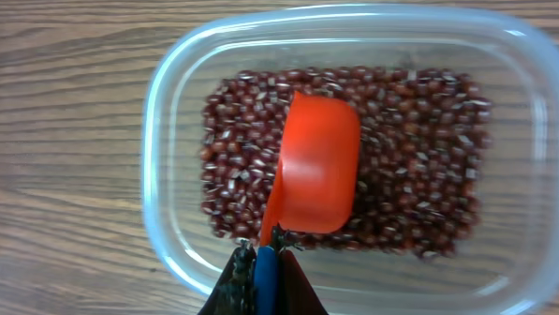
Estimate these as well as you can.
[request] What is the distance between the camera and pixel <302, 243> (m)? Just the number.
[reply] 0.162
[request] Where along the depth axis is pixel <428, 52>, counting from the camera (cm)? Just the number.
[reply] 17.2
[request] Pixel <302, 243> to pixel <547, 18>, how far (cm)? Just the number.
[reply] 17.8
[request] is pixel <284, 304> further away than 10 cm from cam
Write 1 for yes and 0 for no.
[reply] 0
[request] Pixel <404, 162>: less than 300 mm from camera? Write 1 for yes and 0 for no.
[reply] 1
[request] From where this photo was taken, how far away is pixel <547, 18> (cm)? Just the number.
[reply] 16.4
